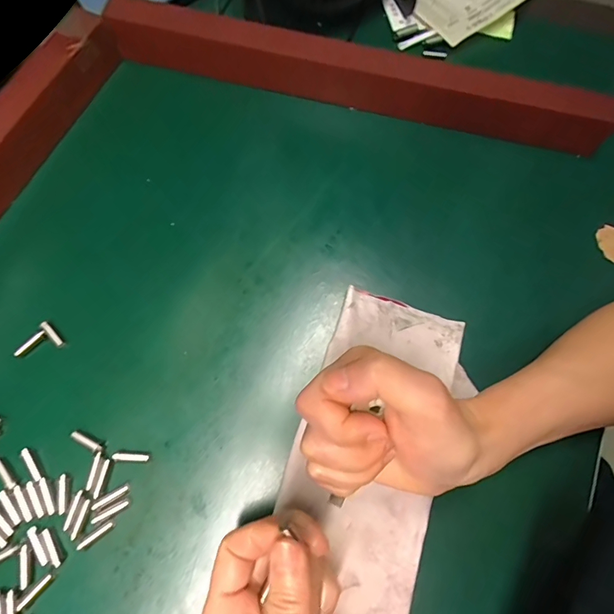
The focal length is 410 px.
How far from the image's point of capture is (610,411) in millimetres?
222

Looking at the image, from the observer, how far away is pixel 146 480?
0.246 metres

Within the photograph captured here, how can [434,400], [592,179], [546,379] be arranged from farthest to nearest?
[592,179]
[546,379]
[434,400]

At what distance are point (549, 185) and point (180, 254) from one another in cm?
32.1

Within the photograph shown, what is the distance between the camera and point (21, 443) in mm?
251

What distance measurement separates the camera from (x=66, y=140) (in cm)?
31.1

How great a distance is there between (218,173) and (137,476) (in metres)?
0.233

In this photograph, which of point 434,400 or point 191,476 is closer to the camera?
point 434,400

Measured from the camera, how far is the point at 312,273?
29.4cm

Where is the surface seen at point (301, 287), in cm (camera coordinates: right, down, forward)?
(-0.4, -1.4, 29.0)

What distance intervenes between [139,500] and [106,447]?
39 millimetres

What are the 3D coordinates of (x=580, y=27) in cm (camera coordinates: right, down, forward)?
(27.8, -28.5, 41.5)

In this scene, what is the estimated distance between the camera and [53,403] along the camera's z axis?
27.0 cm

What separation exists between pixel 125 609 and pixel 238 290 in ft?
0.646

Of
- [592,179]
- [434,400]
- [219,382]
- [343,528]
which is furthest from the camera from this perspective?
[592,179]

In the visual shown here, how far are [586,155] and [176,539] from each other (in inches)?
16.29

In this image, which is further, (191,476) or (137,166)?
(137,166)

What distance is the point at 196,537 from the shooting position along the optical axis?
0.237 meters

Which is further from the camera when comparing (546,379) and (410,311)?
(410,311)

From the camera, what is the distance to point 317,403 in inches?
7.00

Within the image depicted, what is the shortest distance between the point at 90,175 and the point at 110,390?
0.167 metres

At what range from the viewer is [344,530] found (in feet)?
0.781

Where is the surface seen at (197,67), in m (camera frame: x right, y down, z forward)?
(-0.089, -0.195, 0.332)
